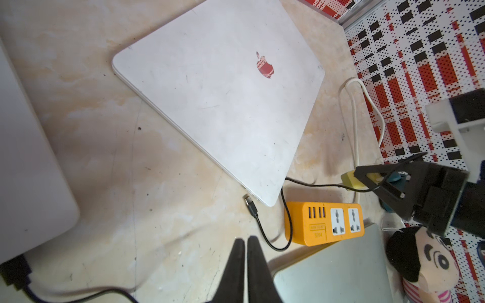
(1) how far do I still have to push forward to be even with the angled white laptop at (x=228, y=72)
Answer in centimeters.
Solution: 16.5 cm
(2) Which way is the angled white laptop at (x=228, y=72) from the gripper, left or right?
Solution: left
